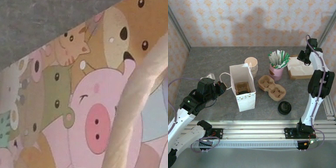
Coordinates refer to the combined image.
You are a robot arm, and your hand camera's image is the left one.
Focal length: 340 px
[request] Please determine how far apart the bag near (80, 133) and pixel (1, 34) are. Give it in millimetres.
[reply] approx 193 mm
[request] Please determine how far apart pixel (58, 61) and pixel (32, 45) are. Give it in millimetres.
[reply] approx 155 mm
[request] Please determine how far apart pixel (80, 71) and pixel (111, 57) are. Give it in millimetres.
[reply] approx 27 mm
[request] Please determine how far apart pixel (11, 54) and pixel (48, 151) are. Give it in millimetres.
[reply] approx 160 mm
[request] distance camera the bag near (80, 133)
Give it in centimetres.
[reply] 17.8 cm from the camera.
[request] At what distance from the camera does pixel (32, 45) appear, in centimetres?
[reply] I'd say 35.7 cm.
